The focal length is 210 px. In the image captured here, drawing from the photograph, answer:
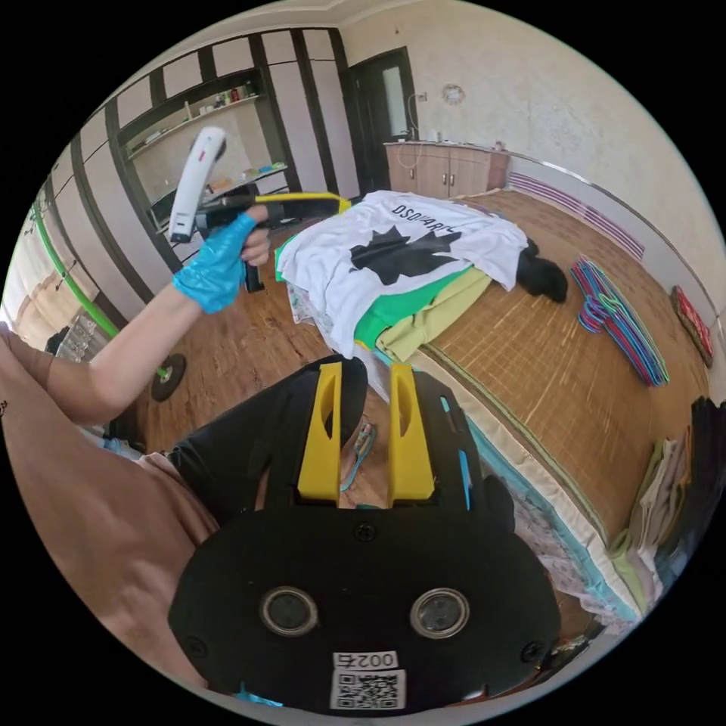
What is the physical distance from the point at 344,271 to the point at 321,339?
2.890ft

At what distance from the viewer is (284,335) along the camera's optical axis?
143.9 cm

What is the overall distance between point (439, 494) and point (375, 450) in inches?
39.41

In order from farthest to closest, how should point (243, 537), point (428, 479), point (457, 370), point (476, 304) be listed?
point (476, 304) → point (457, 370) → point (428, 479) → point (243, 537)

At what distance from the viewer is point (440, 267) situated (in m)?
0.47

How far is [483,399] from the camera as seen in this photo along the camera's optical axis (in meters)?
0.36

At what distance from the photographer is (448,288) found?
477 mm

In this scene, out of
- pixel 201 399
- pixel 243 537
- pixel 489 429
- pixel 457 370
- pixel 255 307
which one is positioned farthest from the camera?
pixel 255 307

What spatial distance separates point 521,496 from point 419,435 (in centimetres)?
41.9

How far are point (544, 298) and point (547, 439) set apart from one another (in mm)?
458

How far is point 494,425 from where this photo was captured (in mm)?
331

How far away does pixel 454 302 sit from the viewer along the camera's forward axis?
483 millimetres

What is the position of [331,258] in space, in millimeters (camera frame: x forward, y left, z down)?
(559, 99, -307)

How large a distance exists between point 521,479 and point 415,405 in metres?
0.36

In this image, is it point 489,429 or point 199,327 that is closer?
point 489,429

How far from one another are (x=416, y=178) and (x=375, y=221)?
2.07m

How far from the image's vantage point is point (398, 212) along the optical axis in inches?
28.80

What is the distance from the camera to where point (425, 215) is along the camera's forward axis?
2.295 feet

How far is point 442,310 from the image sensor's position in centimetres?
47.0

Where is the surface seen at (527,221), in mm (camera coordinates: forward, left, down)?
(901, -1006, -890)

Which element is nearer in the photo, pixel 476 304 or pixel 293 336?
pixel 476 304

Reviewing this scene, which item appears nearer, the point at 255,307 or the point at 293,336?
the point at 293,336

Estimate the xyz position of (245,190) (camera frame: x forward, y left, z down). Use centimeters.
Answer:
(211.3, 172.7, -249.0)
